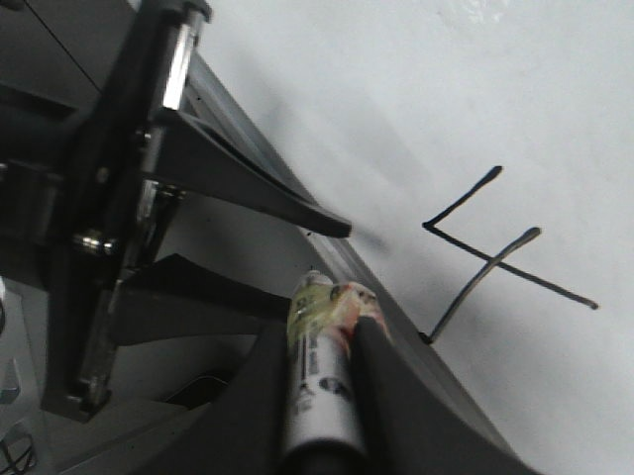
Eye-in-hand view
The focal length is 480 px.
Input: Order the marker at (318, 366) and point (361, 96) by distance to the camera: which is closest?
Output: marker at (318, 366)
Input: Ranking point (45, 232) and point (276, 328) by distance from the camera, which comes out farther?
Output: point (45, 232)
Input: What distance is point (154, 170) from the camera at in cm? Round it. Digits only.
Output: 16
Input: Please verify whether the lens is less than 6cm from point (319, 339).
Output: nope
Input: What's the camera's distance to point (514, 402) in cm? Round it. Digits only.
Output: 21
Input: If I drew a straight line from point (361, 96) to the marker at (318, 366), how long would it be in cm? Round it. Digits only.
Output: 17
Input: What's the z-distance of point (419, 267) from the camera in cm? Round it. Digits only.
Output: 23
